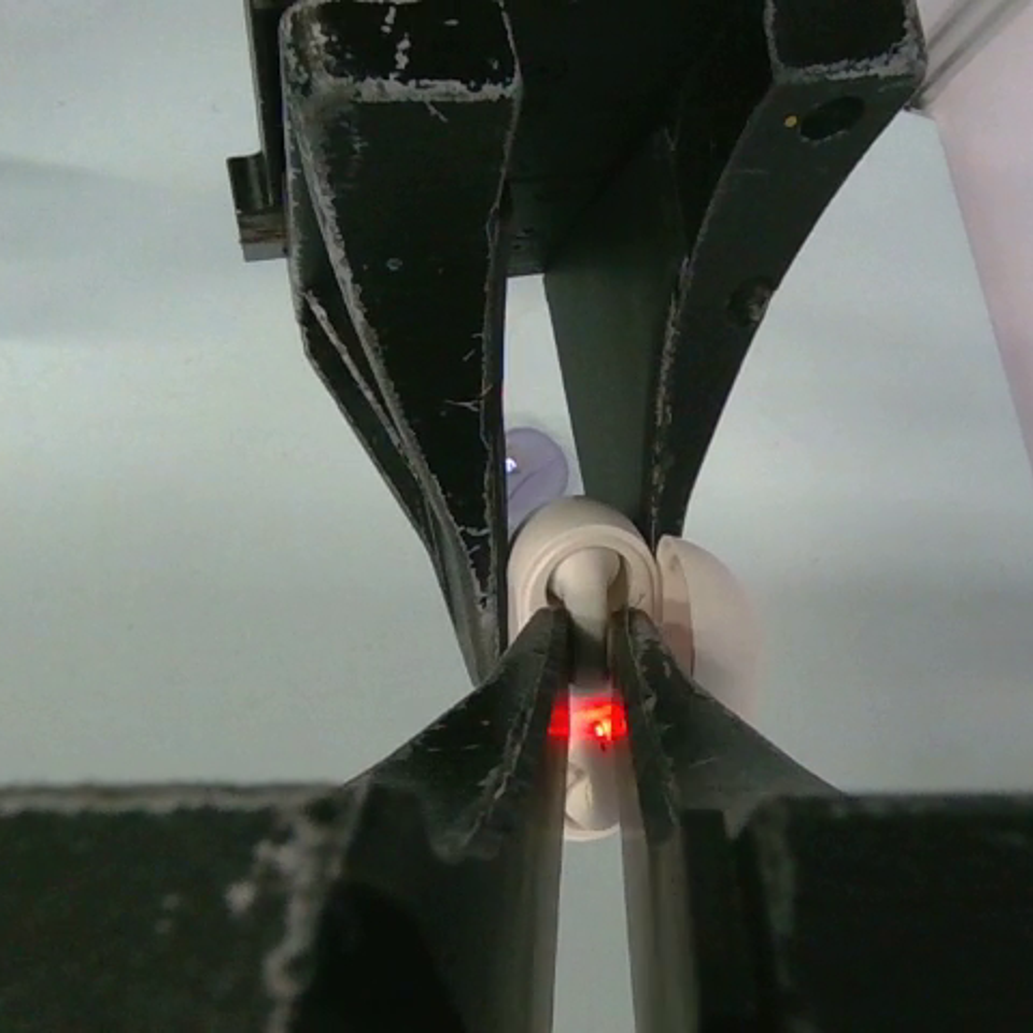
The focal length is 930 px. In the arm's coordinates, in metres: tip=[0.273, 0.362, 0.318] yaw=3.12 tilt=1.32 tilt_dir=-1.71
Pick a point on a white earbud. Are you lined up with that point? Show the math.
White earbud: at (590, 579)
Going straight down, the gripper lands at: (302, 813)
Gap right in the image ≈ -0.002 m
Gap up in the image ≈ 0.006 m
Image right, in the arm's axes = (cos(yaw), sin(yaw)) = (cos(3.12), sin(3.12)) = (-1.000, 0.022)
Image up, in the arm's axes = (-sin(yaw), cos(yaw)) = (-0.022, -1.000)
Move = gap right · image right + gap up · image up = -0.002 · (-1.000, 0.022) + 0.006 · (-0.022, -1.000) = (0.002, -0.006) m
New position = tip + move = (0.273, 0.362) + (0.002, -0.006) = (0.275, 0.356) m
Length of the move = √(0.002² + (-0.006)²) = 0.006 m
Lined up (within 0.02 m)? 0.006 < 0.02, so yes
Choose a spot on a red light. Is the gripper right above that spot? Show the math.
Red light: at (595, 724)
Going straight down, the gripper lands at: (302, 813)
Gap right in the image ≈ 0.002 m
Gap up in the image ≈ -0.015 m, after correcting for the viewing angle (in raw pixels, the point is above the landing spot)
Image right, in the arm's axes = (cos(yaw), sin(yaw)) = (cos(3.12), sin(3.12)) = (-1.000, 0.022)
Image up, in the arm's axes = (-sin(yaw), cos(yaw)) = (-0.022, -1.000)
Move = gap right · image right + gap up · image up = 0.002 · (-1.000, 0.022) + (-0.015) · (-0.022, -1.000) = (-0.002, 0.015) m
New position = tip + move = (0.273, 0.362) + (-0.002, 0.015) = (0.271, 0.377) m
Length of the move = √((-0.002)² + 0.015²) = 0.015 m
Lined up (within 0.02 m)? 0.015 < 0.02, so yes
